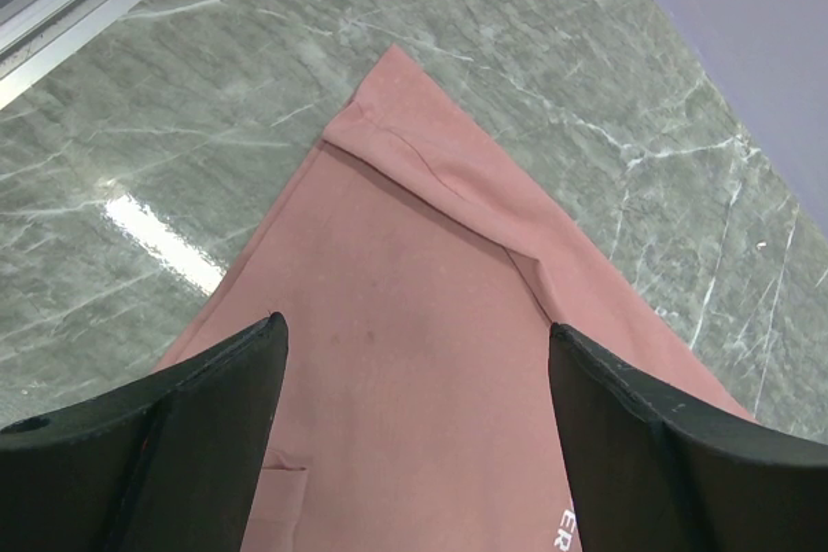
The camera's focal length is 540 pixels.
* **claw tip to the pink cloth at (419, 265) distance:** 20.4 cm.
